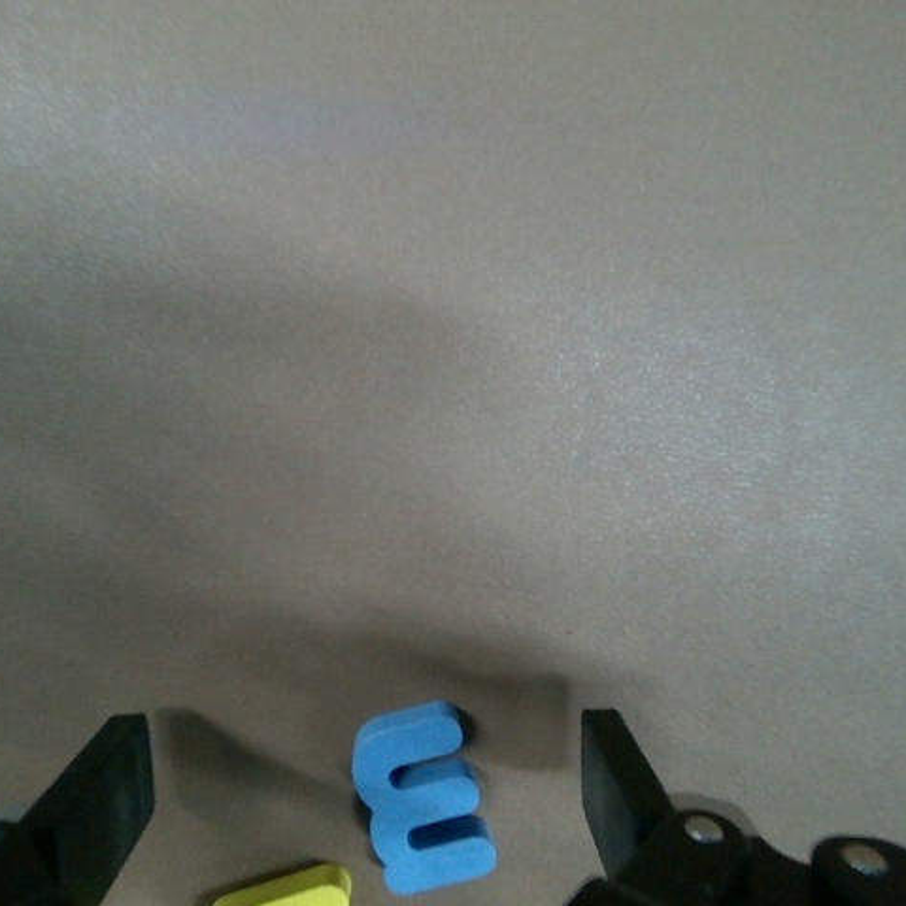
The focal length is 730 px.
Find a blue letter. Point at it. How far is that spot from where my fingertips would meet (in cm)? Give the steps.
Where the fingertips would meet: pixel (367, 721), depth ~ 16.4 cm
Blue letter: pixel (423, 797), depth ~ 14.9 cm
Ahead = object depth - fingertip depth = 14.9 - 16.4 = -1.5 cm
Right of the fingertips ~ 1.3 cm
Down from the fingertips ~ 1.0 cm
Straight-line distance = sqrt(ahead**2 + right**2 + down**2) = sqrt((-1.5)**2 + 1.3**2 + 1.0**2) = 2.2 cm
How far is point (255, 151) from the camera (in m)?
0.144
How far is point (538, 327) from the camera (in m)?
0.147
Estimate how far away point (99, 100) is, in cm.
14.2
